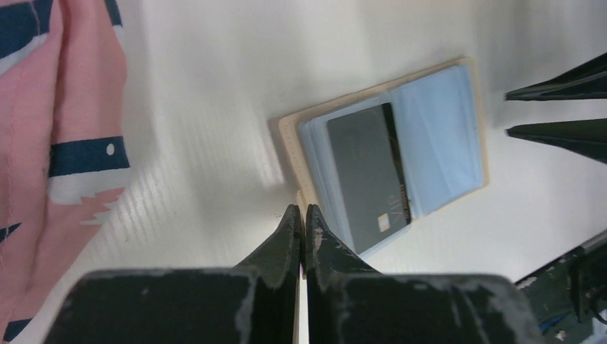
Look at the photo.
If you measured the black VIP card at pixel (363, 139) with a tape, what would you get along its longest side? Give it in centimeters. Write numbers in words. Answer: nine centimetres
